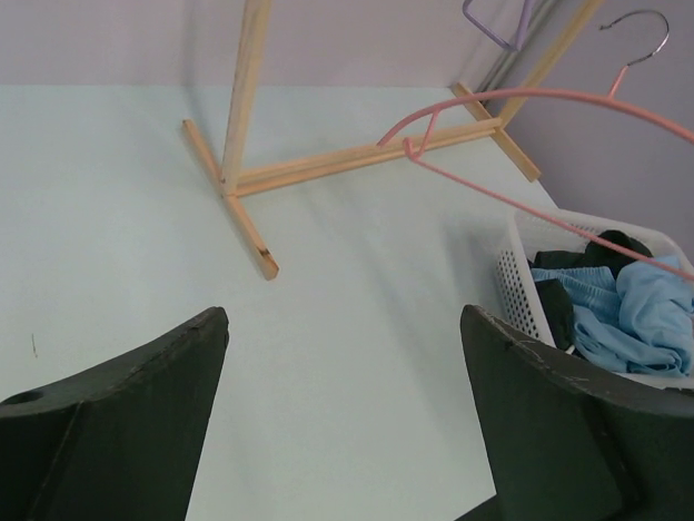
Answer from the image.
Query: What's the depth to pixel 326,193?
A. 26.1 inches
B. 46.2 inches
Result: A.
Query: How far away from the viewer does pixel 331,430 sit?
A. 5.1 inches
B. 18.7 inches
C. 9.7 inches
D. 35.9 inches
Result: B.
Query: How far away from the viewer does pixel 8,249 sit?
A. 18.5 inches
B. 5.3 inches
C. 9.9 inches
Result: A.
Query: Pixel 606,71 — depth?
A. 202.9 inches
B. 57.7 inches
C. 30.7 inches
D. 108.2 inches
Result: C.
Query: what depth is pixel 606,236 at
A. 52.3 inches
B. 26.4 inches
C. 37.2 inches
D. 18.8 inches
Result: B.
